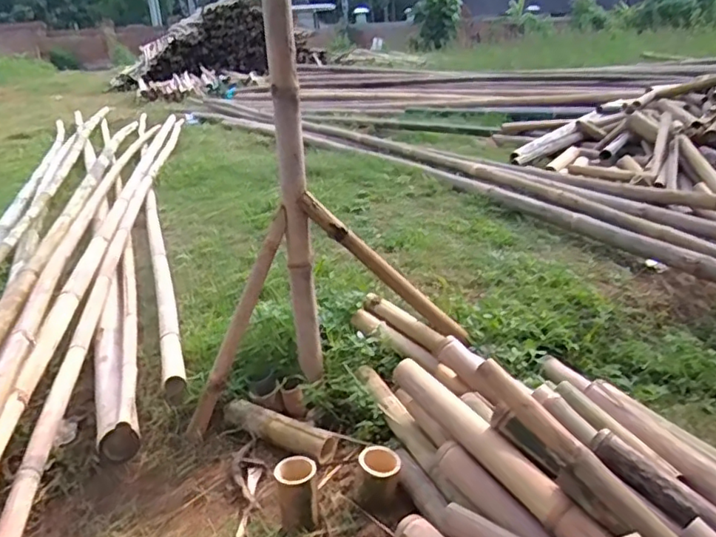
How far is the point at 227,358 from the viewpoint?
51.71 inches

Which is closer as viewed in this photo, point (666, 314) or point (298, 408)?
point (298, 408)

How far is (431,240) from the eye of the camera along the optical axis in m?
2.154

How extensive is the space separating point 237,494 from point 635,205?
68.76 inches

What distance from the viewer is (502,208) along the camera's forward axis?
231.8 cm

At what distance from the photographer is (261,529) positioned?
1086 millimetres

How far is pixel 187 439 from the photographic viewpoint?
1.336m

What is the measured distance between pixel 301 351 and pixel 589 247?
1147mm

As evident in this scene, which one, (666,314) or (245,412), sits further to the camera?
(666,314)

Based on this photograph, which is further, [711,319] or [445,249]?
[445,249]

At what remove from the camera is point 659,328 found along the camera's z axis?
61.20 inches

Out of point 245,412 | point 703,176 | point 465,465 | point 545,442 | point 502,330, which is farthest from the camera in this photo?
point 703,176

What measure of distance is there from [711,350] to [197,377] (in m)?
1.291

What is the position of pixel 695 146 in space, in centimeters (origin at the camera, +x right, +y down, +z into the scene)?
(143.6, -51.7, 242.2)

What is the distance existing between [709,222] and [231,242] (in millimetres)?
1693

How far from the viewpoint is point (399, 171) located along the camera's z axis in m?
2.870

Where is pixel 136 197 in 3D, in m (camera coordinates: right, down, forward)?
(-0.985, -0.318, 2.641)

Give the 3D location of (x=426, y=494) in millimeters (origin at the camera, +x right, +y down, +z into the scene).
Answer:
(131, 432, 1109)

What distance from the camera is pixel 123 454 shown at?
1174 mm

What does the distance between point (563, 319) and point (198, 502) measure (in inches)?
40.21

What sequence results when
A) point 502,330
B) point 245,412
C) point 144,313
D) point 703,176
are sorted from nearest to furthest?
1. point 245,412
2. point 502,330
3. point 144,313
4. point 703,176

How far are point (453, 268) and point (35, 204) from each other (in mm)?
1890

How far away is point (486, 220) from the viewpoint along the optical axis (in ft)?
7.447
